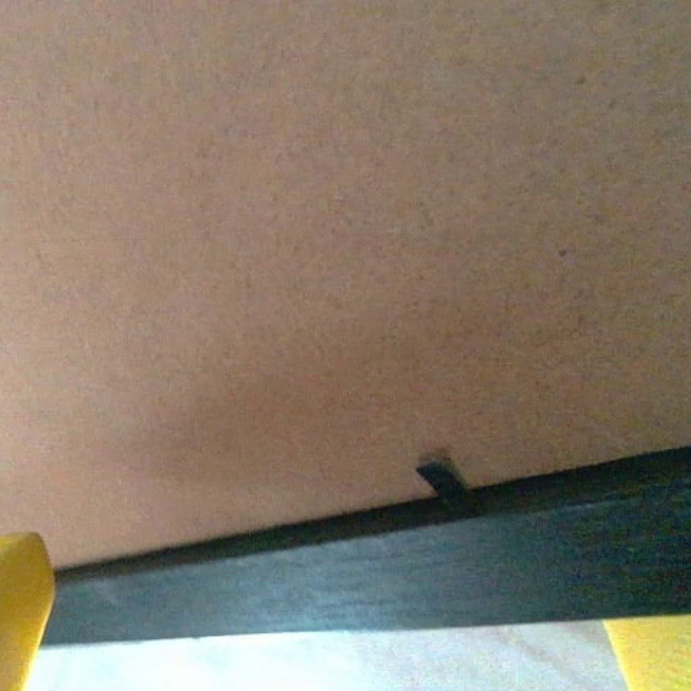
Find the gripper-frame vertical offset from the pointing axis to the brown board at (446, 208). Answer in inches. It's 2.1 inches up in the gripper's frame.
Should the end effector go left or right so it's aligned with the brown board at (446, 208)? Right, no doubt.
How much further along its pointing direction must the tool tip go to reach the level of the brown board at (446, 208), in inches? Looks like 0.6 inches.
